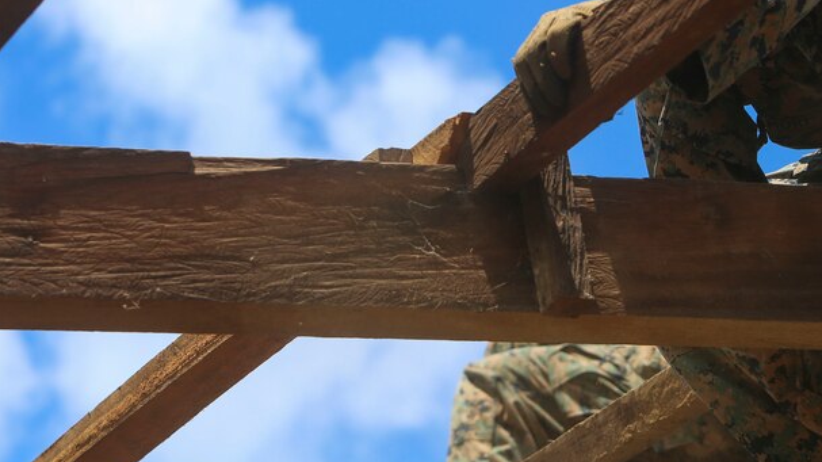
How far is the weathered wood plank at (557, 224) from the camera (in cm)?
341.2
